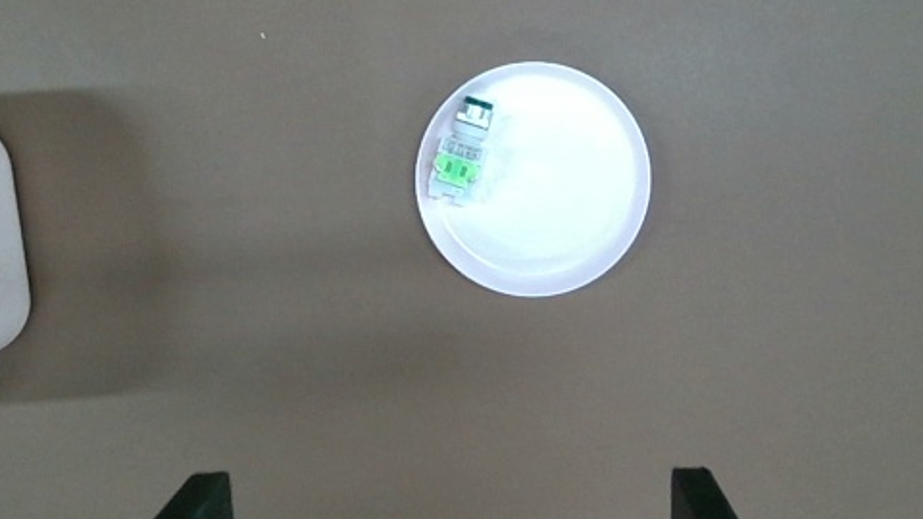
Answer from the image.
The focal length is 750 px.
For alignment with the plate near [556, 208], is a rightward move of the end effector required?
yep
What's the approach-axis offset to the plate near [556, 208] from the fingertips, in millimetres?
441 mm more.
